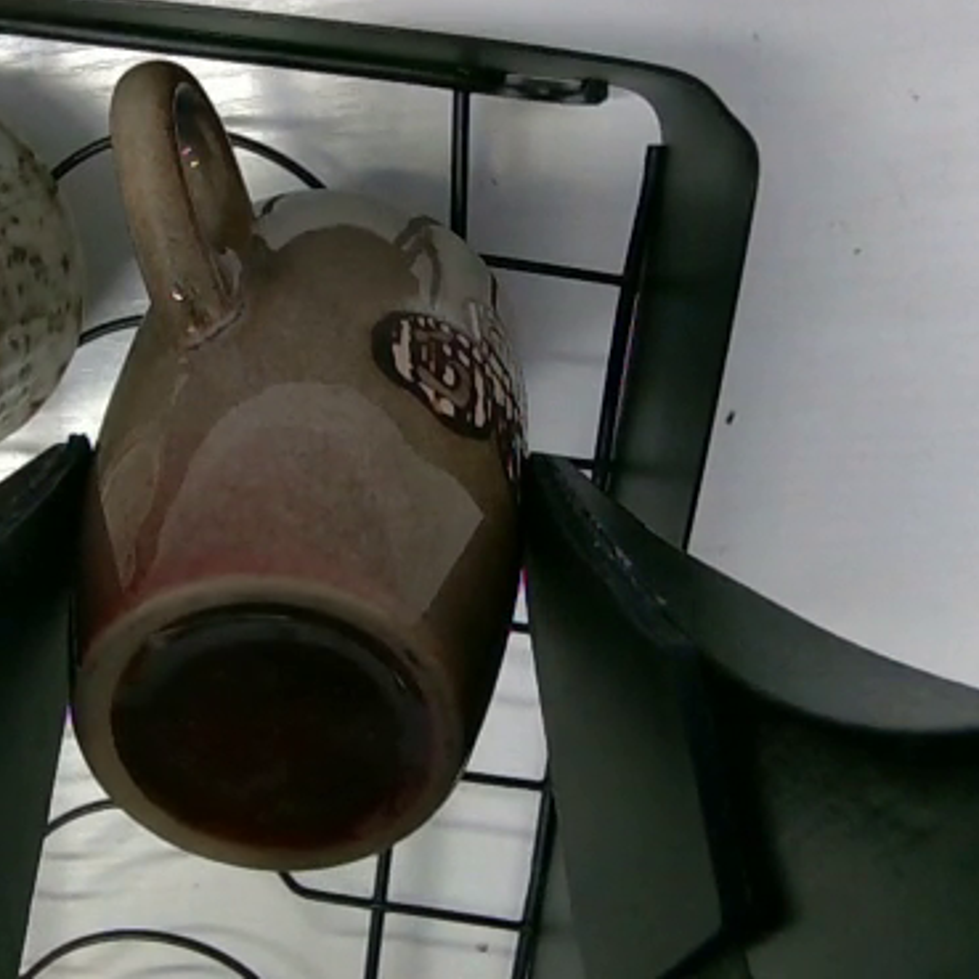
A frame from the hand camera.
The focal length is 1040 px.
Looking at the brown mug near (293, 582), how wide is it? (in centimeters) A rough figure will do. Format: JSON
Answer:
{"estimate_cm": 5}
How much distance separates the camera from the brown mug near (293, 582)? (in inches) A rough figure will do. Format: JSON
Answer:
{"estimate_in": 4}
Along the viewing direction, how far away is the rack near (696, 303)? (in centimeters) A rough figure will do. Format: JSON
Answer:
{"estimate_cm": 16}
